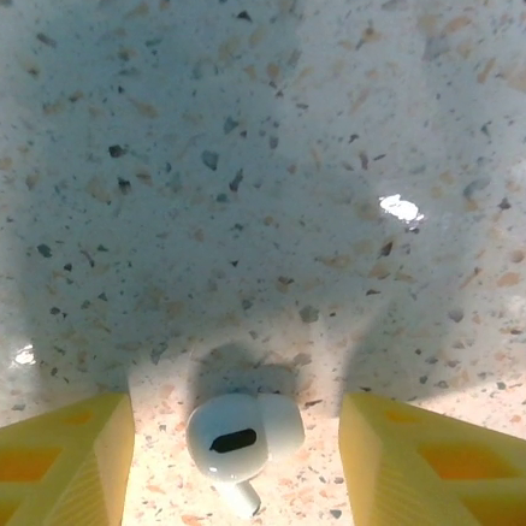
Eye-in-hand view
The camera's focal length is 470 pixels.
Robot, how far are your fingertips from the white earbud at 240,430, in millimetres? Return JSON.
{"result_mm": 10}
